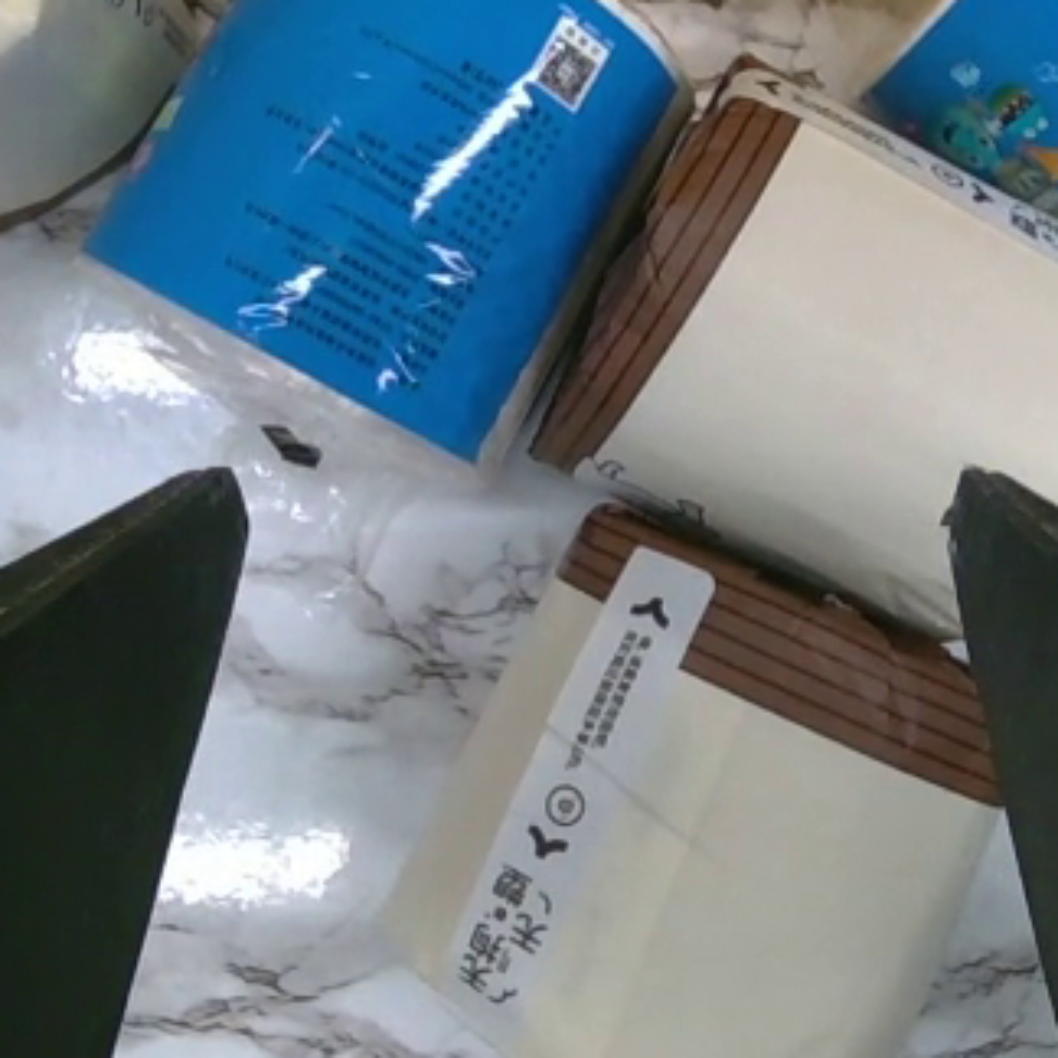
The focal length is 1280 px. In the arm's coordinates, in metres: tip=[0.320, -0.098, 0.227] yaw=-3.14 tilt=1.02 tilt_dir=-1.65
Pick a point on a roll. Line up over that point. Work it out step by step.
Roll: at (837, 328)
Spot straight below the gripper: (522, 514)
Offset right in the picture ≈ 0.058 m
Offset up in the picture ≈ 0.036 m
Picture right, in the arm's axes = (cos(yaw), sin(yaw)) = (cos(-3.14), sin(-3.14)) = (-1.000, -0.002)
Picture up, in the arm's axes = (-sin(yaw), cos(yaw)) = (0.002, -1.000)
Move = offset right × picture right + offset up × picture up = 0.058 × (-1.000, -0.002) + 0.036 × (0.002, -1.000) = (-0.058, -0.036) m
Target = tip + move = (0.320, -0.098) + (-0.058, -0.036) = (0.262, -0.134) m
Distance to move = √((-0.058)² + (-0.036)²) = 0.068 m
Lined up already (within 0.02 m)? 0.068 ≥ 0.02, so no
